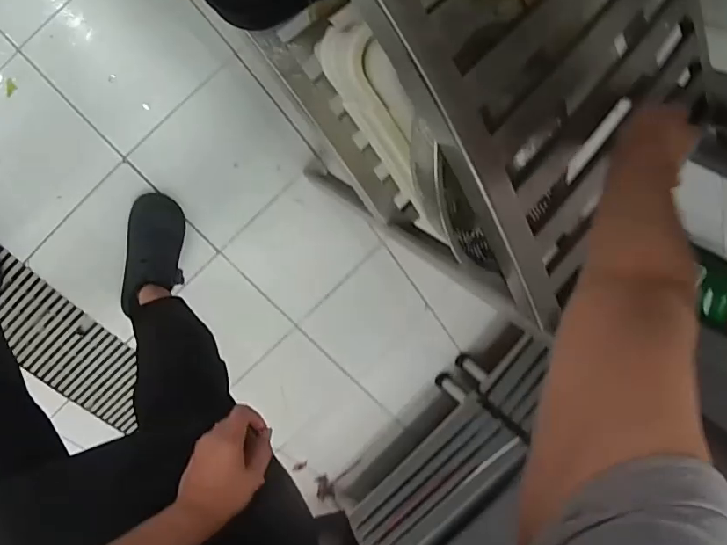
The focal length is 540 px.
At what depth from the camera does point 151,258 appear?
1063 mm

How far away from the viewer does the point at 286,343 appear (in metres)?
1.348

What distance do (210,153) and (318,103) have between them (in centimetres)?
37.9

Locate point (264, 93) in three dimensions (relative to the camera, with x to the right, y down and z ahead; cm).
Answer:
(-19.8, -37.2, 106.8)

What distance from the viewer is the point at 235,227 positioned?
1.156m

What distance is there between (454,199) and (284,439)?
1084 millimetres

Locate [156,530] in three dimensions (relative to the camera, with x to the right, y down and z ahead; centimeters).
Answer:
(-18.6, 24.9, 44.4)

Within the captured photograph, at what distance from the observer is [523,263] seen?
1.903 feet

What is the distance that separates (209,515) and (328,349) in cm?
98.0

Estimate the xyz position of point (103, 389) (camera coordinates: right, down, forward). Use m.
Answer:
(-0.613, 0.289, 1.169)

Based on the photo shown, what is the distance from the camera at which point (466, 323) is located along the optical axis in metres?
1.760

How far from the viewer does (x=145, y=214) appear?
102.8 centimetres

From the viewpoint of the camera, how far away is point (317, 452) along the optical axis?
1659 mm

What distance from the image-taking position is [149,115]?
96.5cm

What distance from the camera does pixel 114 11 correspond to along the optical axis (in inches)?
33.16

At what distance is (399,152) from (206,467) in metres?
0.437
